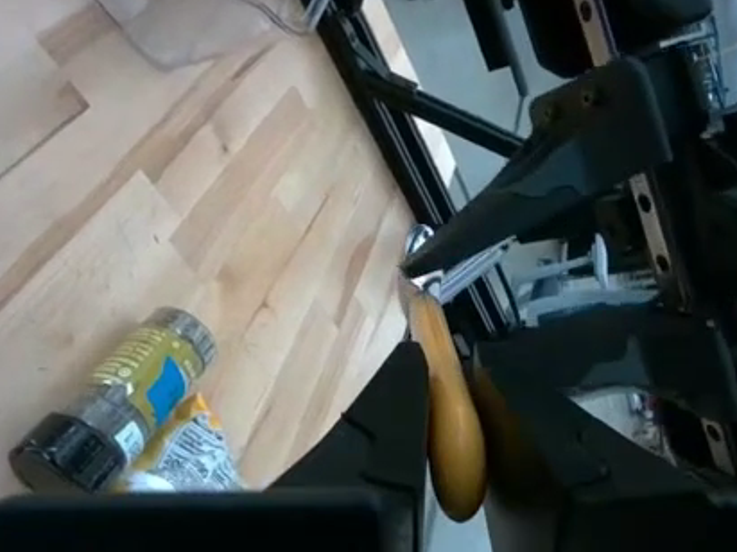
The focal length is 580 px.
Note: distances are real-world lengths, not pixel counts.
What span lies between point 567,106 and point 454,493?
4.83 inches

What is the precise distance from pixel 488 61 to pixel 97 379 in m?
0.937

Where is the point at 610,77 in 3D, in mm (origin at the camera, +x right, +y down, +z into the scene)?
(63, -52, 147)

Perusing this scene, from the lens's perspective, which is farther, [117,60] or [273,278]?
[273,278]

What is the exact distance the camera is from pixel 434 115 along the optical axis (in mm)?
598

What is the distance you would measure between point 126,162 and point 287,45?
225 millimetres

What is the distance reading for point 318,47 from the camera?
563 mm

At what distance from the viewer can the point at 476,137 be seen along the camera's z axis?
23.74 inches

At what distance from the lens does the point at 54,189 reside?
0.315 meters

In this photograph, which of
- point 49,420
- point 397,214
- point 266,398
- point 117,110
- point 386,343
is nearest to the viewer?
point 49,420

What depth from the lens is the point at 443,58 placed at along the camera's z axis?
317.7 centimetres

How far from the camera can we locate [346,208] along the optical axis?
0.567m

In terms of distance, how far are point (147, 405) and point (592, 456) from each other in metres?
0.268

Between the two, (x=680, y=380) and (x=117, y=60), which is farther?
(x=117, y=60)

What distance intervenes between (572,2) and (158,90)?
0.289 metres

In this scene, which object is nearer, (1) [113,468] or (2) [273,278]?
(1) [113,468]

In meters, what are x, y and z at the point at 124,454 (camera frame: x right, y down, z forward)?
(-0.114, 0.084, 0.279)

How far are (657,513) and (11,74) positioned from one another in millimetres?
352

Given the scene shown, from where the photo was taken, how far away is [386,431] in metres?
0.071

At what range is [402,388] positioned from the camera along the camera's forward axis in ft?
0.276

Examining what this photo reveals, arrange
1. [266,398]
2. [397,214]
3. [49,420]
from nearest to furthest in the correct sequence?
[49,420] → [266,398] → [397,214]

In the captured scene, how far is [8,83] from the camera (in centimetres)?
30.1

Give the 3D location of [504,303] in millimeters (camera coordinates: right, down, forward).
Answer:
(205, 41, 865)
